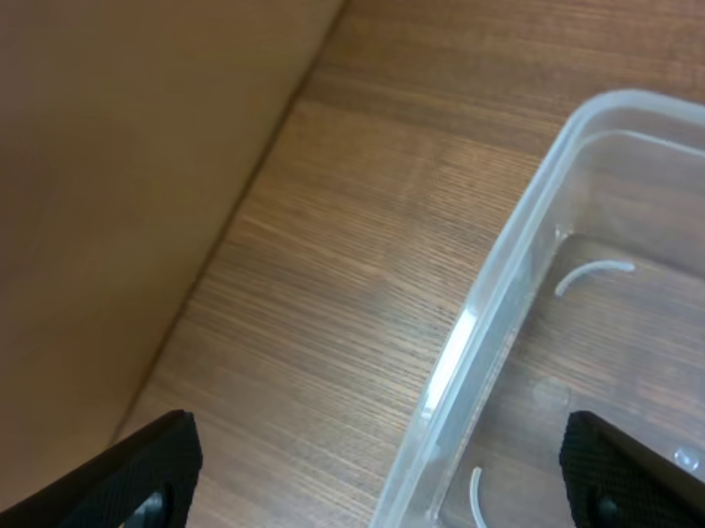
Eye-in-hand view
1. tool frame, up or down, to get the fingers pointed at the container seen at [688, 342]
down
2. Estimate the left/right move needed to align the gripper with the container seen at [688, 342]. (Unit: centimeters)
13.9 right
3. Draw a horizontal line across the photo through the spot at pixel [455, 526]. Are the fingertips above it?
yes
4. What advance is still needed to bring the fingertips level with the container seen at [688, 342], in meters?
0.108
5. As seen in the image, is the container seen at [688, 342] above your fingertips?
yes
